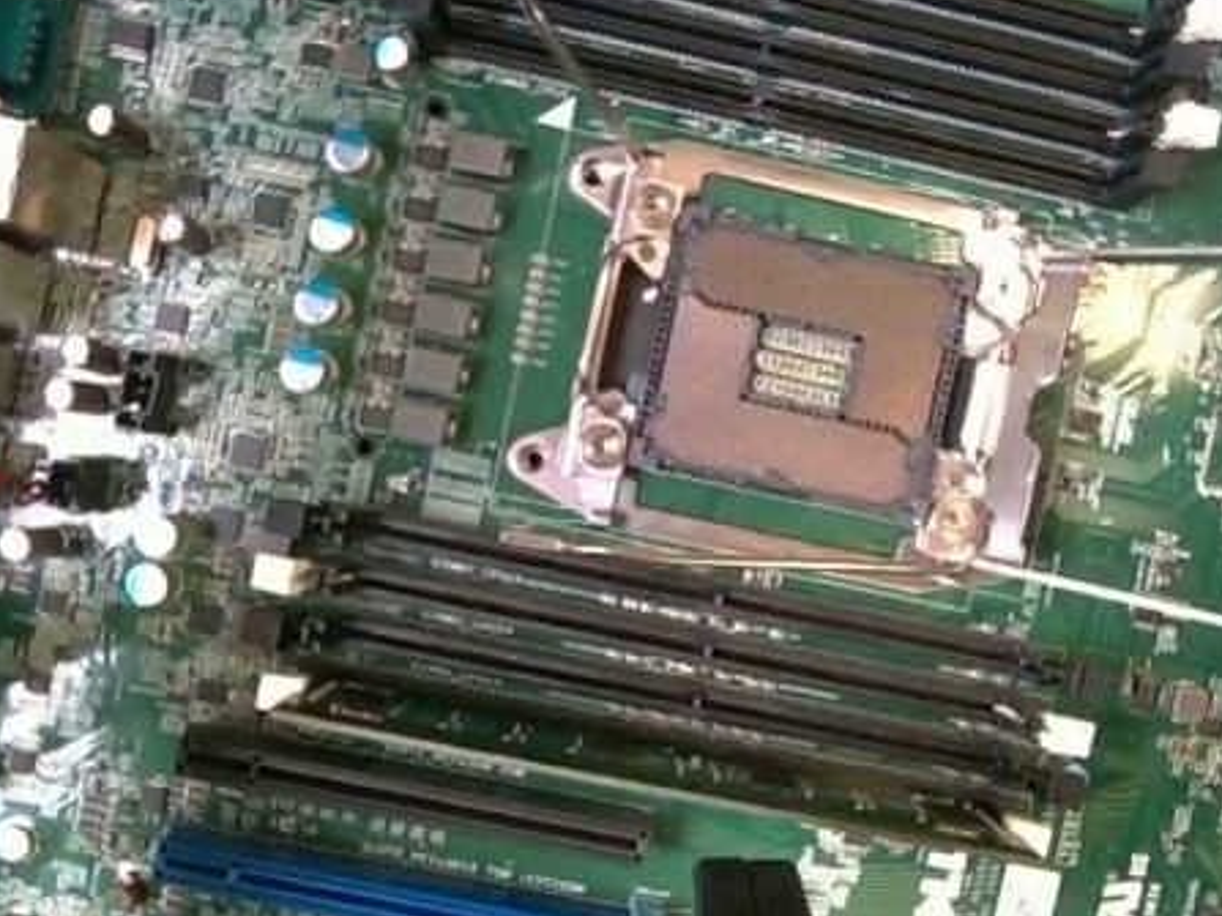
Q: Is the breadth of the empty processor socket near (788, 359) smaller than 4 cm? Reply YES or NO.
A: NO.
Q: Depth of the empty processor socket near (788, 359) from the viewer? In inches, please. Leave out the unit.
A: 8.3
